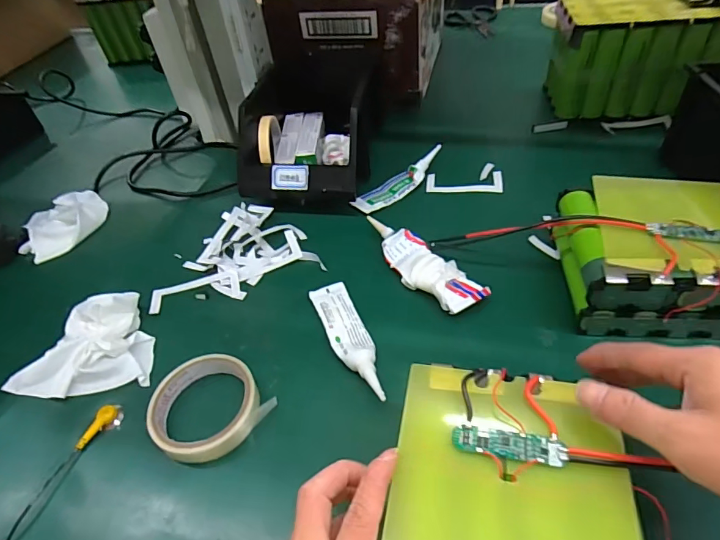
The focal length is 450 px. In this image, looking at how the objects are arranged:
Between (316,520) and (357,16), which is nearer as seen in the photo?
(316,520)

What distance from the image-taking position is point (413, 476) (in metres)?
0.28

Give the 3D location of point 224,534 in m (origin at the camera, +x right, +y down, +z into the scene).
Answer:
(-0.100, 0.195, 0.332)

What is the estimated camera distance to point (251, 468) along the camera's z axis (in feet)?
1.20

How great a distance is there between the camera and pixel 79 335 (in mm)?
455

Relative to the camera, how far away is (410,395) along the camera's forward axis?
0.31 meters

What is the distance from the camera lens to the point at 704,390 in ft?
0.79

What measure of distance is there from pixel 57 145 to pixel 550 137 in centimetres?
87.9

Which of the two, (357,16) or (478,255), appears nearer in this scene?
(478,255)

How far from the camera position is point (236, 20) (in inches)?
23.17

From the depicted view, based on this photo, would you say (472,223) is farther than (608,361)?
Yes

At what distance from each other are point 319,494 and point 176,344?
0.850ft

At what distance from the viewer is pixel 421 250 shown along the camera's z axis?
0.51 metres

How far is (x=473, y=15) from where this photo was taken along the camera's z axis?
3.331 feet

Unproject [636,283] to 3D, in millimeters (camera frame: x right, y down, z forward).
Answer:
(227, 11, 371)

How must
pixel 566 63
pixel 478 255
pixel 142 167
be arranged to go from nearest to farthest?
1. pixel 478 255
2. pixel 566 63
3. pixel 142 167

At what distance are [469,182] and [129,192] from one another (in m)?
0.50

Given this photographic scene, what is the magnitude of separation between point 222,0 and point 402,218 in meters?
0.36

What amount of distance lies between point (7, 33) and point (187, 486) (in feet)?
4.46

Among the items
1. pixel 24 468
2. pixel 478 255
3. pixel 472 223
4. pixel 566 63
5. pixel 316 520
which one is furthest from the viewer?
pixel 566 63

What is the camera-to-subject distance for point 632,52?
0.60 m

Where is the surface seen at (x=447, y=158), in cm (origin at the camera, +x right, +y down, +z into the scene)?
(12.5, -16.1, 65.0)

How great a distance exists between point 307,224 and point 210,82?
29.3cm
